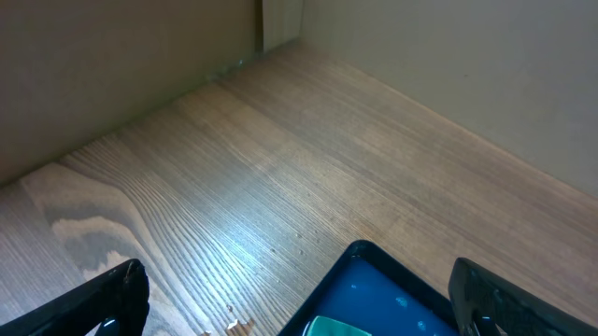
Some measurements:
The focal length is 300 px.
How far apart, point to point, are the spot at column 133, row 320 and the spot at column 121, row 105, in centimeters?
Estimated: 54.4 centimeters.
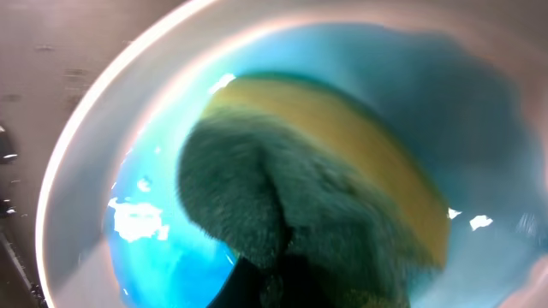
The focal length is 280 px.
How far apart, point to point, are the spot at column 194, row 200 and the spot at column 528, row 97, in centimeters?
Estimated: 10.5 centimeters.
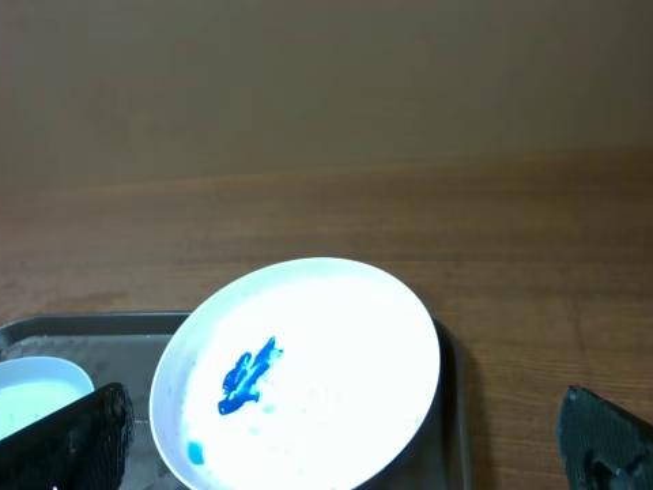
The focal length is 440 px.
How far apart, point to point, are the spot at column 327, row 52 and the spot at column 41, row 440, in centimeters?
Estimated: 54.0 centimeters.
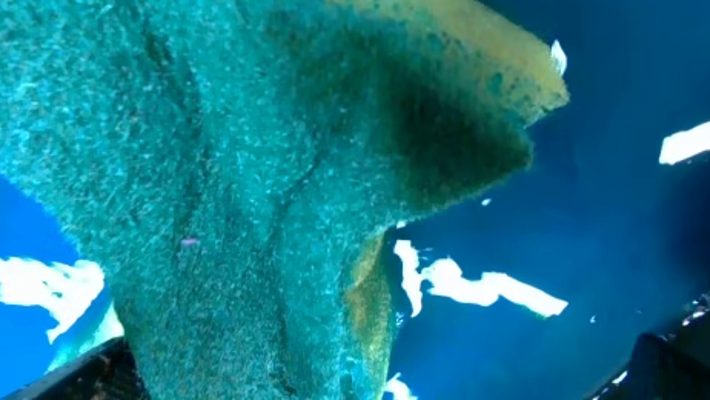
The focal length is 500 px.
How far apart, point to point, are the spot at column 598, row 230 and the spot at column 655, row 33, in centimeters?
Estimated: 4.0 centimeters.
